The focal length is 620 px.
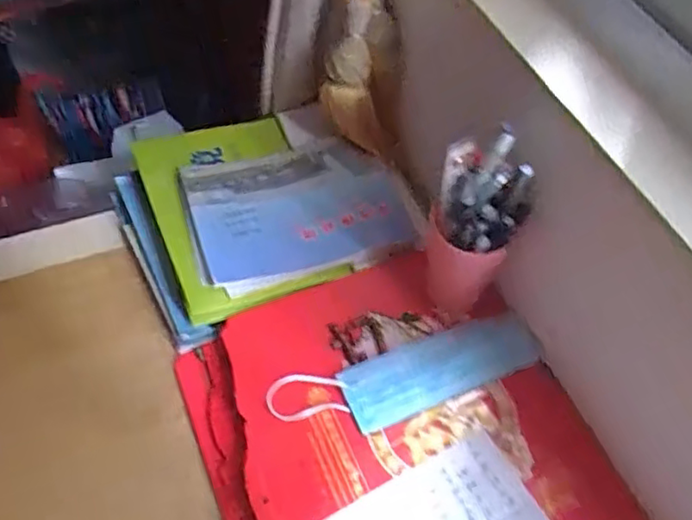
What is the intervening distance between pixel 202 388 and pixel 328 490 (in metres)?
0.15

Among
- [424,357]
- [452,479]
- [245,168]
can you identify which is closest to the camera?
[452,479]

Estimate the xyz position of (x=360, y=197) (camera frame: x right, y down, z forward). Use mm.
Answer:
(15, -64, 633)

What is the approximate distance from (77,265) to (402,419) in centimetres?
35.5

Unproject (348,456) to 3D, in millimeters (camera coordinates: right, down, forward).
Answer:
(2, 160, 504)

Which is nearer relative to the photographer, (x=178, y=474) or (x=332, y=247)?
(x=178, y=474)

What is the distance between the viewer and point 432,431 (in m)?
0.52

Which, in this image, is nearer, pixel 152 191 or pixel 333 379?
pixel 333 379

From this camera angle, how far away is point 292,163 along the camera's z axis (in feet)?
2.15

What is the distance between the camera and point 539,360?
0.55m

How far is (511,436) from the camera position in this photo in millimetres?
519

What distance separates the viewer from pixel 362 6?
57.5 cm

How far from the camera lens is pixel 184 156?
0.68 meters

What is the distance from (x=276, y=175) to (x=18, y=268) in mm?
278

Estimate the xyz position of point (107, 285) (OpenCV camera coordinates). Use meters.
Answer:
(-0.228, 0.024, 0.593)

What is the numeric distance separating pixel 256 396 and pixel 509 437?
0.704 ft

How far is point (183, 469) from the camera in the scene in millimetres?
523

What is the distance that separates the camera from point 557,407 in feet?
1.75

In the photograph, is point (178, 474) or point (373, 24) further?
point (373, 24)

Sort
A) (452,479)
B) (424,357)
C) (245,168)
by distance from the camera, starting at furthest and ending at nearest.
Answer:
(245,168) > (424,357) > (452,479)

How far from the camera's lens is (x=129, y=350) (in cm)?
56.7

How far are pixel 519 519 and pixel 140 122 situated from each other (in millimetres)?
709

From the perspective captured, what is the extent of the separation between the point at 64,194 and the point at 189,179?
235 millimetres
